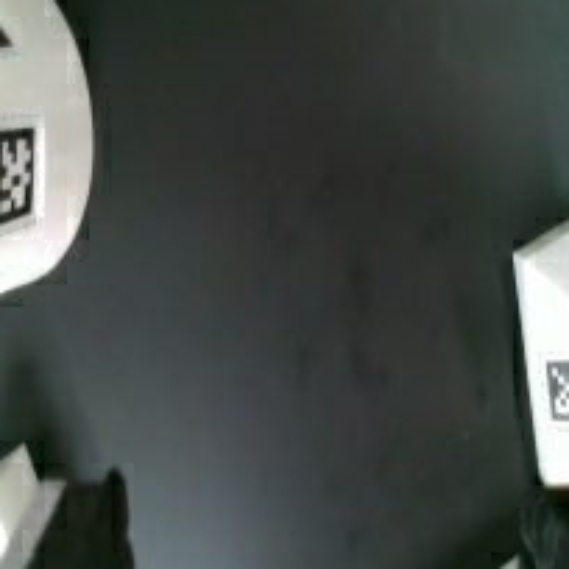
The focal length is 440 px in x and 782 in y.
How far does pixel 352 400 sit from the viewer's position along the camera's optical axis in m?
0.242

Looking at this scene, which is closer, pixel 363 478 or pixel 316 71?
pixel 316 71

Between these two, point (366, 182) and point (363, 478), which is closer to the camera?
point (366, 182)

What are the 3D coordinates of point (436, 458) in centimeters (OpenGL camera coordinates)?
(8.6, -5.6, -24.8)

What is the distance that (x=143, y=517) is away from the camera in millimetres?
249

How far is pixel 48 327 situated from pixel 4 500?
5.2 cm

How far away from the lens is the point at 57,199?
0.197m

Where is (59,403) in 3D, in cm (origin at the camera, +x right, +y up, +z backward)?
(-11.9, -3.5, -23.8)

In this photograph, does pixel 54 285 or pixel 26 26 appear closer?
pixel 26 26

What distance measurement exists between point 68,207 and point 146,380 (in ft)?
0.209

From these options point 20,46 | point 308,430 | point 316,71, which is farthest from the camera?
point 308,430

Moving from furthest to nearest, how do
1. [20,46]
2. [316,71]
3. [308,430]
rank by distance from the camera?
[308,430] → [316,71] → [20,46]

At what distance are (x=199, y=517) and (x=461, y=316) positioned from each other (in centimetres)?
15.8

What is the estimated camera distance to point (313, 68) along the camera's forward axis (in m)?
0.217

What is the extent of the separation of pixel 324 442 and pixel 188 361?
3.11 inches

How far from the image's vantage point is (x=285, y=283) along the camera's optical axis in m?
0.232

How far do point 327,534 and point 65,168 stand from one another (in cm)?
17.3

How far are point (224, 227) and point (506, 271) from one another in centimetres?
15.0

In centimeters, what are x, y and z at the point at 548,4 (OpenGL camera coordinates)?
(13.1, 7.8, -21.5)

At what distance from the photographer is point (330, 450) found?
24.6cm

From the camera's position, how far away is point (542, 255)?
225 millimetres

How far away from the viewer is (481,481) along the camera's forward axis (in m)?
0.251

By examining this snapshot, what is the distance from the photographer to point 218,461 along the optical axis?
24.5cm
